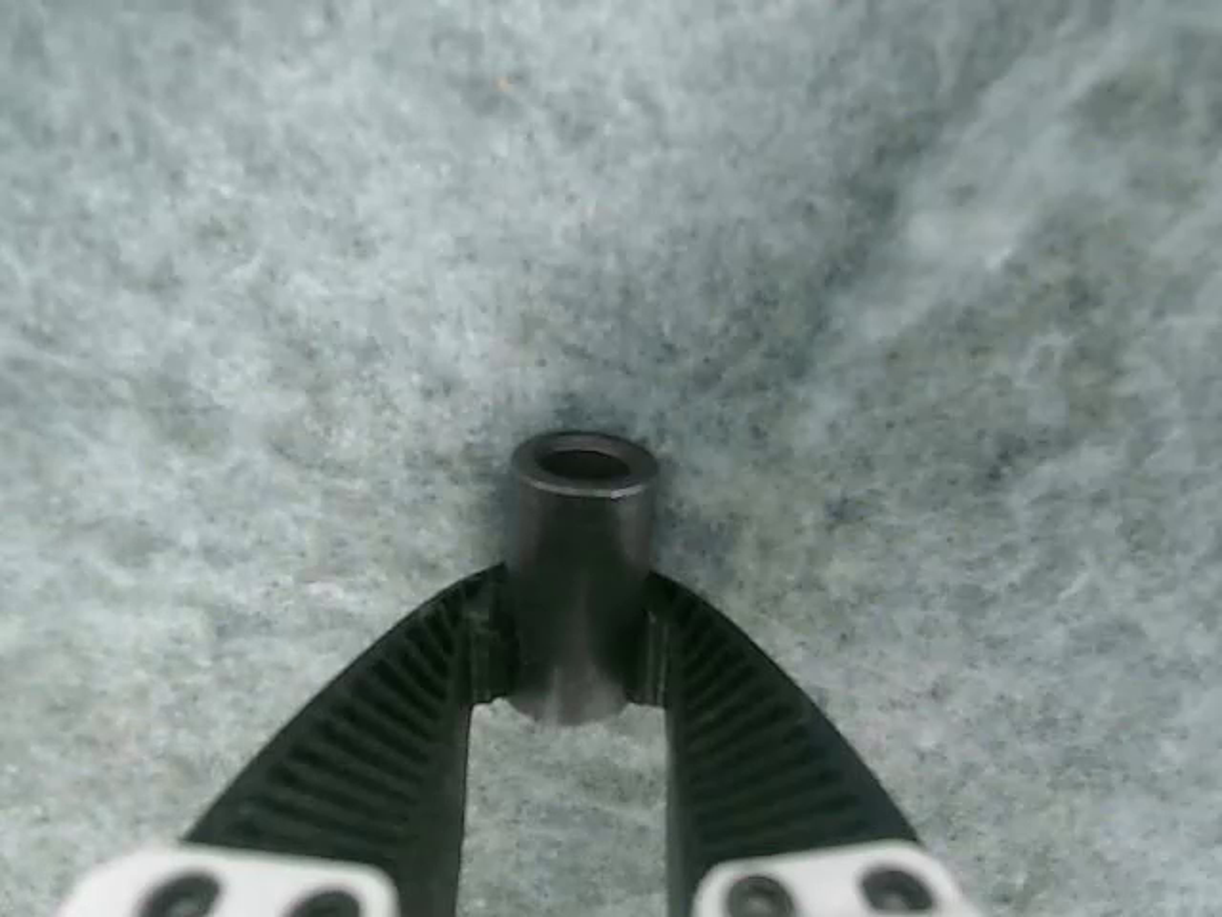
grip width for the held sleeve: 0.7in
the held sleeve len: 1.5in
